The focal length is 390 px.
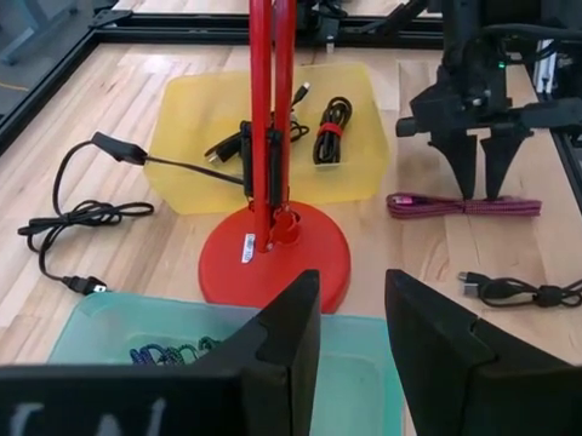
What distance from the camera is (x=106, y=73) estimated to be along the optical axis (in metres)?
0.66

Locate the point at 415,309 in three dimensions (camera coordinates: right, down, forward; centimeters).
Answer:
(2.6, 1.9, 8.0)

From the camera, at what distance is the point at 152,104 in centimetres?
59.8

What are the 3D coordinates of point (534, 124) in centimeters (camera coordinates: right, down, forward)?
(21.9, -8.5, 33.7)

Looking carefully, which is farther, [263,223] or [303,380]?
[263,223]

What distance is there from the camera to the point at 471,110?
0.35 m

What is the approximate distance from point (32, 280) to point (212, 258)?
0.19 m

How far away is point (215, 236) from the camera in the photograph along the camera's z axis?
16.03 inches

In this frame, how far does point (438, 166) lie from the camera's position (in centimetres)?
47.4

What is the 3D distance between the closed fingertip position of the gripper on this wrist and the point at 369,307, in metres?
0.28

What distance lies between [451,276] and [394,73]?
0.36 metres

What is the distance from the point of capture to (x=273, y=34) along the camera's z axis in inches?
9.88

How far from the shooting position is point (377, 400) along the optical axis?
316mm

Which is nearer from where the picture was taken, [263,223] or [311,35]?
[263,223]

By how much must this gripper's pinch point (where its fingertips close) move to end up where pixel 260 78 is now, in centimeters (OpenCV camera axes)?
(-3.7, -10.9, 14.2)

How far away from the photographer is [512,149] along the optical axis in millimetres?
382

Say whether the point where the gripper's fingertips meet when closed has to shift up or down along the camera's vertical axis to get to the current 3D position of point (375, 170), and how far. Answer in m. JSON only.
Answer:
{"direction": "up", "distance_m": 0.071}

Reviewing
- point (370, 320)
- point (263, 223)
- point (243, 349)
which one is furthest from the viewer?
point (263, 223)

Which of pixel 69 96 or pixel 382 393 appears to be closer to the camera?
pixel 382 393

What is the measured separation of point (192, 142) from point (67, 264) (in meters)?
0.21

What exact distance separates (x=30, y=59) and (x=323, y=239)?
2.80m

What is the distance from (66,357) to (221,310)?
120 millimetres

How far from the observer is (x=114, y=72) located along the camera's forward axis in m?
0.66

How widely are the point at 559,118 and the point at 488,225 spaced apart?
130 mm

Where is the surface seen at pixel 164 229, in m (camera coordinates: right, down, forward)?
(-0.141, 0.013, 0.450)

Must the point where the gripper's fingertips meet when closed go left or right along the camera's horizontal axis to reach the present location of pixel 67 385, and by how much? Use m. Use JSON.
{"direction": "left", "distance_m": 0.038}

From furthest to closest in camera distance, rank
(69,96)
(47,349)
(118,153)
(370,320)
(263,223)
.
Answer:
(69,96), (118,153), (47,349), (263,223), (370,320)
